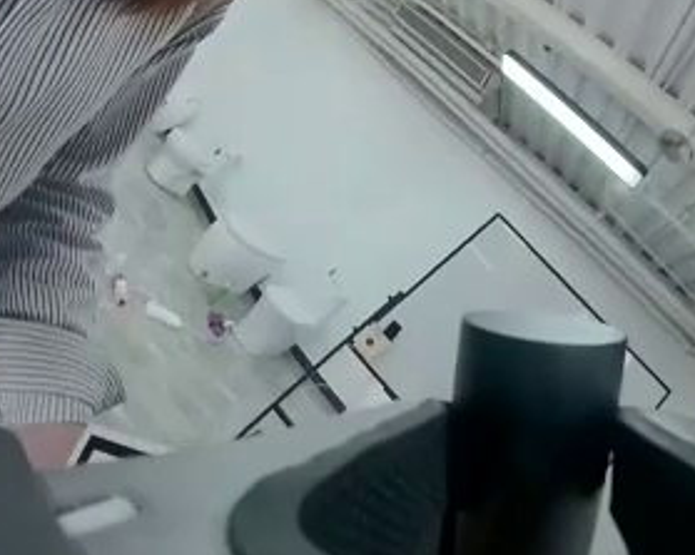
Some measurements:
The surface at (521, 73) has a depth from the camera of 1.97 m.
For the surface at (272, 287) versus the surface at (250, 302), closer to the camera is the surface at (272, 287).
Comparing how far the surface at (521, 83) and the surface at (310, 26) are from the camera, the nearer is the surface at (521, 83).
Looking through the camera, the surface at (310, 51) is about 4.18 m away.
